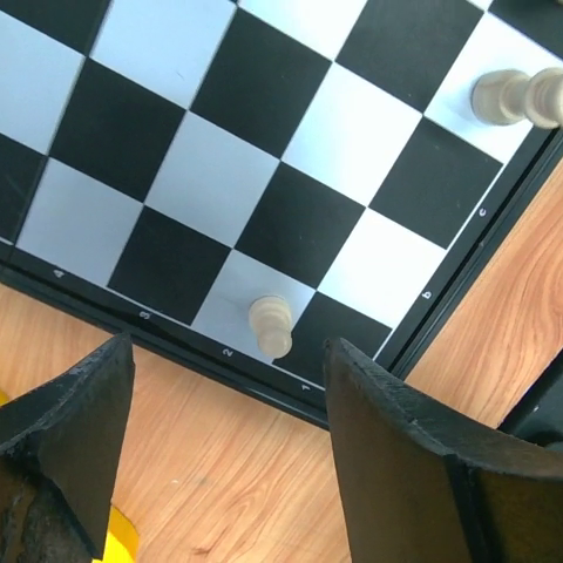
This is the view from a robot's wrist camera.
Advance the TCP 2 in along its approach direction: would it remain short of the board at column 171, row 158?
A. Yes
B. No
A. Yes
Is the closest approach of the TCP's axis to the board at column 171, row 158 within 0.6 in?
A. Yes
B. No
B. No
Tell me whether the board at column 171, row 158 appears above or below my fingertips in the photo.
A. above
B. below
A. above
